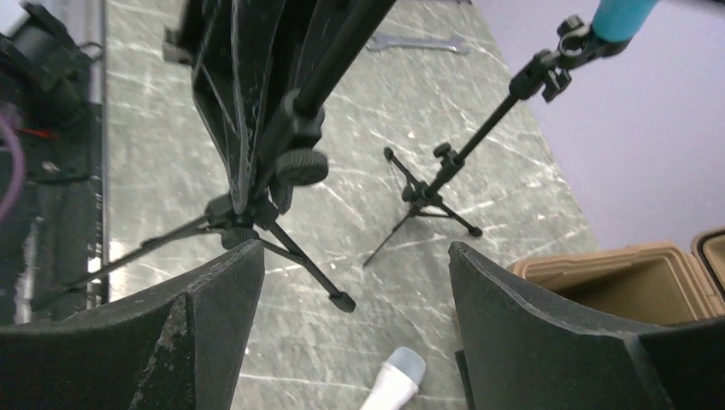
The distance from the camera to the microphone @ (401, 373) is 16 inches.
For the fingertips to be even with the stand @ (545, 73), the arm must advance 7 inches.
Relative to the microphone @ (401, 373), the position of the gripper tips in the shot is higher.
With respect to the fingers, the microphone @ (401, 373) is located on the right.
